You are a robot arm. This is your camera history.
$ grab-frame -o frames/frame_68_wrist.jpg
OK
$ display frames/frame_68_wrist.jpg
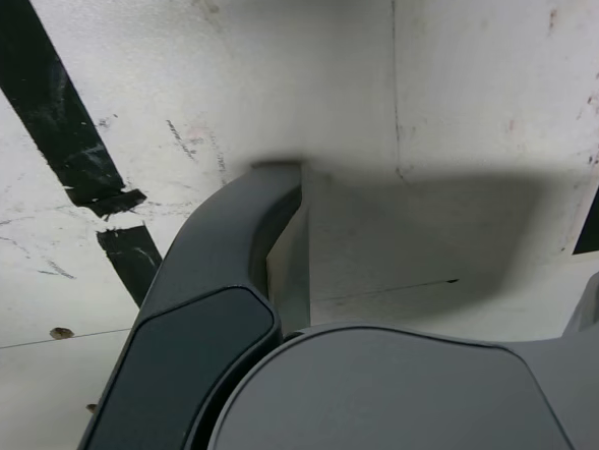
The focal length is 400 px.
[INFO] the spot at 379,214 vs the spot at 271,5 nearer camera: The spot at 271,5
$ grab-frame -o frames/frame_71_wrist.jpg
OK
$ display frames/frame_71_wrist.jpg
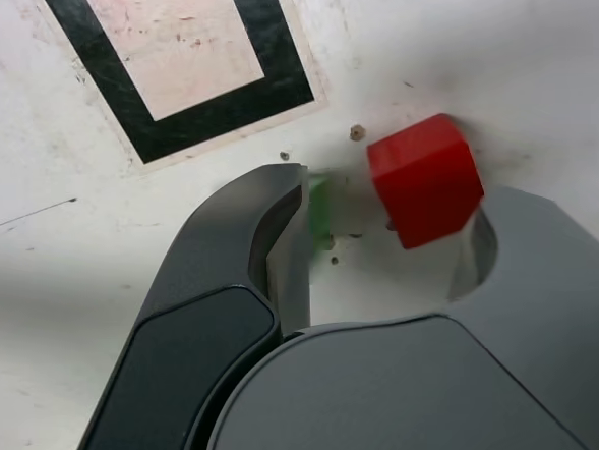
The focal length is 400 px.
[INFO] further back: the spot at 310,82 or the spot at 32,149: The spot at 32,149
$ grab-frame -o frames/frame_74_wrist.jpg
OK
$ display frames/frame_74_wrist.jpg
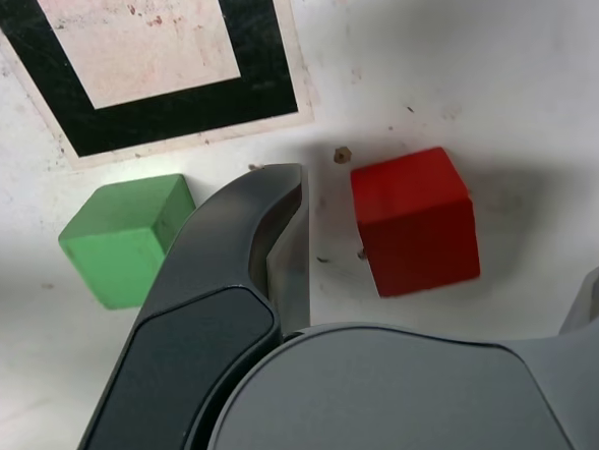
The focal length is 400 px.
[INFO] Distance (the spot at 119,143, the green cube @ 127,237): 41 mm
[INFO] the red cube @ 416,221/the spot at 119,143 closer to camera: The red cube @ 416,221
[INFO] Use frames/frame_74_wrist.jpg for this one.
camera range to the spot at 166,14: 131 mm
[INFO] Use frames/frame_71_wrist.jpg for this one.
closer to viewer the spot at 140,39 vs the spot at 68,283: The spot at 140,39
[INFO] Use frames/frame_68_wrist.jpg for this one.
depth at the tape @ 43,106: 106 mm
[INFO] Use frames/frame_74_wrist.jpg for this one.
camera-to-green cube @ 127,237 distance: 147 mm
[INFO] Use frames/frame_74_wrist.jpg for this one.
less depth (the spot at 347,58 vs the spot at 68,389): The spot at 347,58
